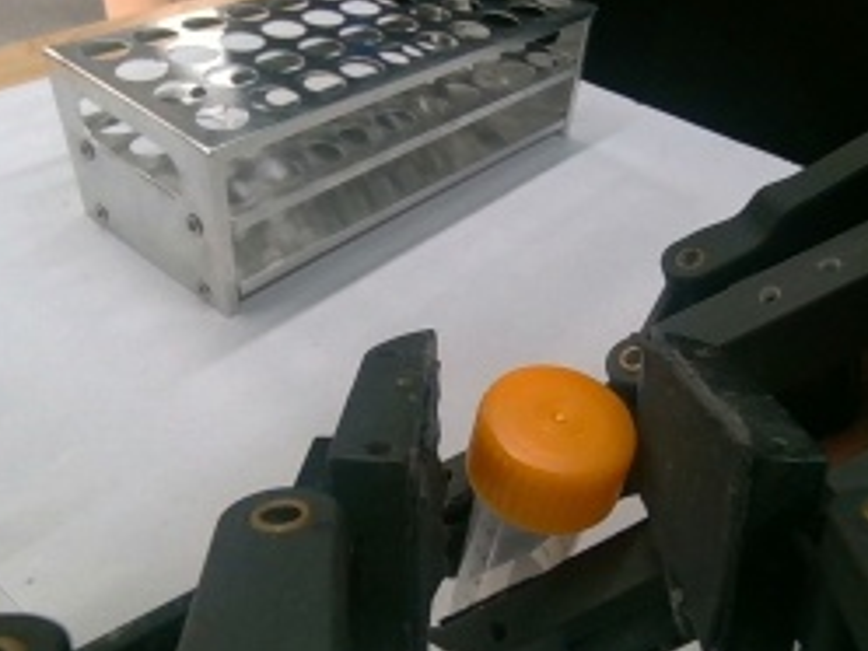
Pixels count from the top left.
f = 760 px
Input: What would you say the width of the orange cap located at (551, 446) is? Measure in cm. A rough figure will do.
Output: 2 centimeters
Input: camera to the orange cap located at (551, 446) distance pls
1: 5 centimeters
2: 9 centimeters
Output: 2
